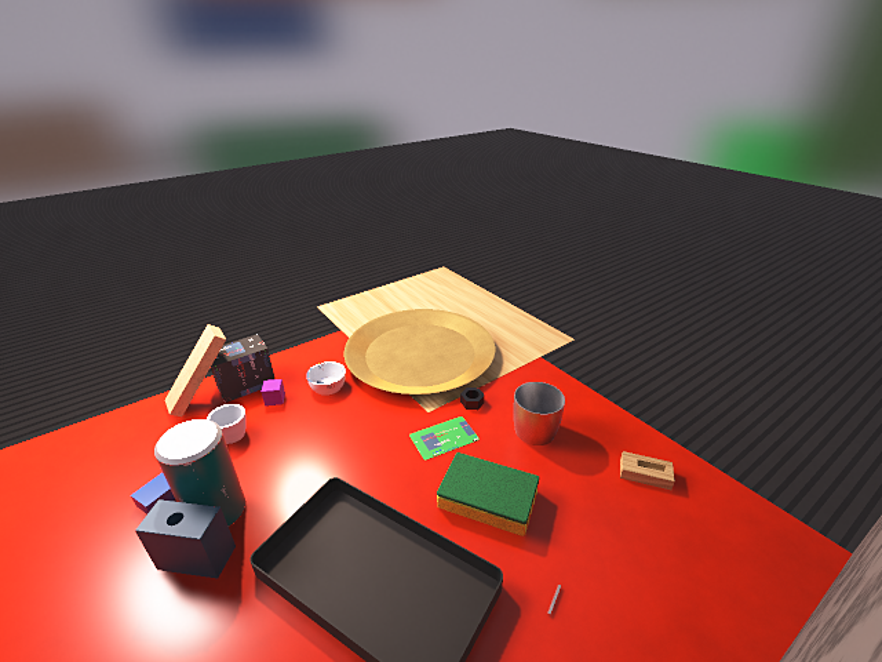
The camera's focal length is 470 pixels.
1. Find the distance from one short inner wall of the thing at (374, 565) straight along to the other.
about 23.3 centimeters
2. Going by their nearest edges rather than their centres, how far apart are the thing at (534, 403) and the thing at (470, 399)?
about 5.9 centimeters
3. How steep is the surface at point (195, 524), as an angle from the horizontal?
about 0 deg
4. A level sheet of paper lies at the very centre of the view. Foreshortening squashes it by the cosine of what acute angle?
about 58 deg
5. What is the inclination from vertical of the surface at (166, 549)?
about 0 deg
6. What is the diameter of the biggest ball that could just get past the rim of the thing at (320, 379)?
about 5.5 centimeters
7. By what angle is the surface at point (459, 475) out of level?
about 0 deg
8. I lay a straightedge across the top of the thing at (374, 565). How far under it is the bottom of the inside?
about 2.2 centimeters
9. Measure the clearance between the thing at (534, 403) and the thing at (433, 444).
about 5.3 centimeters
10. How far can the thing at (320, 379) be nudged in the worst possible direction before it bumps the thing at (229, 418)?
about 10.4 centimeters
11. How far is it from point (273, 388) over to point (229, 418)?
about 7.4 centimeters
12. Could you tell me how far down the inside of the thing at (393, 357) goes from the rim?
about 1.5 centimeters
